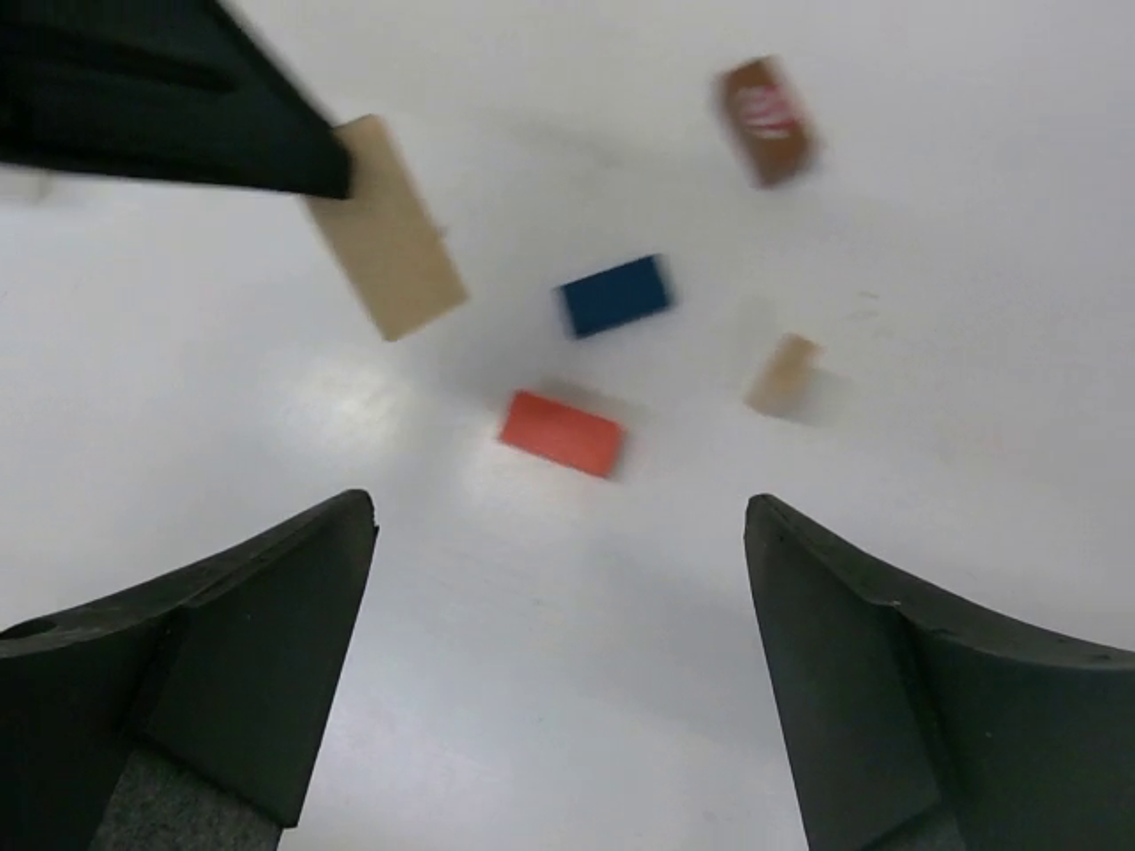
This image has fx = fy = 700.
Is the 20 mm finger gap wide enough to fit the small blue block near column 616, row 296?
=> nope
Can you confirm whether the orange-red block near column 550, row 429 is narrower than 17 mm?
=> nope
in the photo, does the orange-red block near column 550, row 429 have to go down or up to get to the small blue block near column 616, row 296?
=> up
